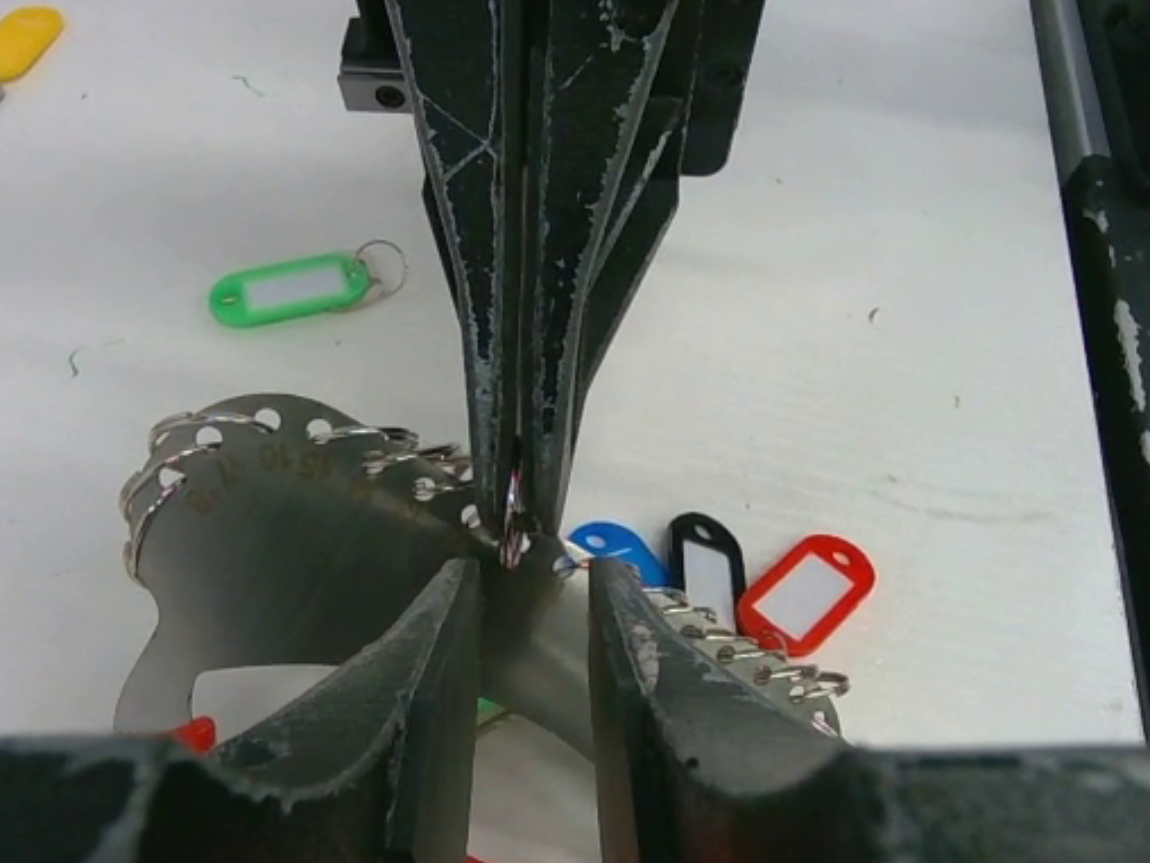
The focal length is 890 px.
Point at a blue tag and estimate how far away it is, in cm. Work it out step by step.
Location: (619, 540)
Opposite edges: (583, 526), (667, 575)
Apparent span = √((667 − 583)² + (575 − 526)²) = 97 px
Physical span ≈ 2.6 cm
Depth = focal length × physical span / apparent span = 890 × 2.6 / 97 = 23.9 cm
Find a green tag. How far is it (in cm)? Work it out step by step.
Location: (329, 282)
Opposite edges: (211, 305), (369, 274)
Apparent span = √((369 − 211)² + (305 − 274)²) = 161 px
Physical span ≈ 4.8 cm
Depth = focal length × physical span / apparent span = 890 × 4.8 / 161 = 26.5 cm
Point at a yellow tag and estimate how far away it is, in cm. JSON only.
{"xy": [21, 37], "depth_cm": 32.8}
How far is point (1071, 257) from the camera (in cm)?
31.7
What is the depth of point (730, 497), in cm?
24.8
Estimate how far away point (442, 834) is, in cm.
8.4
